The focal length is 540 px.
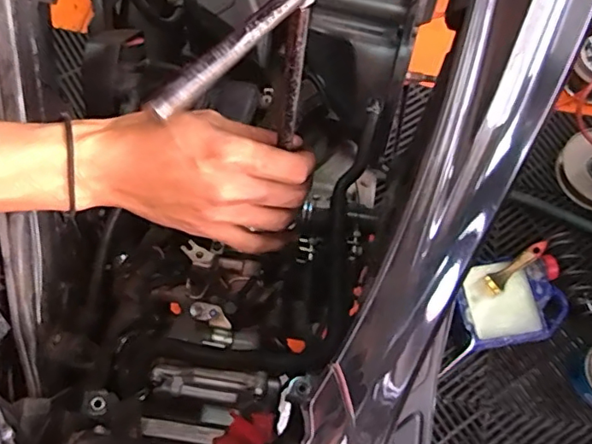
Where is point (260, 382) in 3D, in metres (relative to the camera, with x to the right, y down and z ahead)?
(-0.031, 0.137, 0.463)

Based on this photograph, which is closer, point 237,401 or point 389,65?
point 237,401

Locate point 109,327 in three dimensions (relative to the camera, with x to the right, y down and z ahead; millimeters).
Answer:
(-165, 94, 483)

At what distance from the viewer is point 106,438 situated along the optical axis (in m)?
0.363

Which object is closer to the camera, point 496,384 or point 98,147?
point 98,147

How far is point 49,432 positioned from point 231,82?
0.379m

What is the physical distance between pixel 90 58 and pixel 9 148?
0.302 metres

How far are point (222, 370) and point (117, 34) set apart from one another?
1.210 ft

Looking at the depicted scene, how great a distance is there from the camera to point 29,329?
17.01 inches

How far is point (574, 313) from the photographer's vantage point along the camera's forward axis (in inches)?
35.53

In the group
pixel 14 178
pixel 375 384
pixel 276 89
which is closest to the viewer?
pixel 14 178

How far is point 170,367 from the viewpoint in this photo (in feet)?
1.571

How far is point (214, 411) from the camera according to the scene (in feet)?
1.591

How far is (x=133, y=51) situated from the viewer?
590mm

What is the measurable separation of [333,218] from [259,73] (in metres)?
0.182

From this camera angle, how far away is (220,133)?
326 millimetres

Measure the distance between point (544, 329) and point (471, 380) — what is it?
0.142 metres

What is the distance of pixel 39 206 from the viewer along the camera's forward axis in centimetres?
32.4

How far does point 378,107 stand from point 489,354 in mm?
551

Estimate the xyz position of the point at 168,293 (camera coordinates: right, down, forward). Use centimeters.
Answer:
(-12.5, 7.0, 53.3)

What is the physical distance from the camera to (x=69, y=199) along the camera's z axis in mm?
328

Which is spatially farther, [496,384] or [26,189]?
[496,384]

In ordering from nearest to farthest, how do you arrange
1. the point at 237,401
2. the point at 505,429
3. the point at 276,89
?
1. the point at 237,401
2. the point at 276,89
3. the point at 505,429
